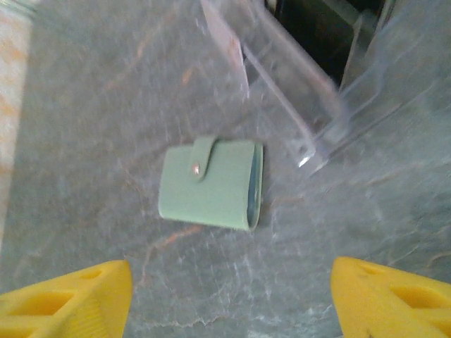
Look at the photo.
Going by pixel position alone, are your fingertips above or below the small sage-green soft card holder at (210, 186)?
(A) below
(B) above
(A)

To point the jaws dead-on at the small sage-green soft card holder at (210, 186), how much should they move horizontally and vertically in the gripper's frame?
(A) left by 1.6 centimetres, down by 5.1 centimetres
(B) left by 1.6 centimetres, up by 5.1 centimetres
(A)

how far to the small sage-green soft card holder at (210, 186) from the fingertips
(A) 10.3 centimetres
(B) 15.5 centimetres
(B)

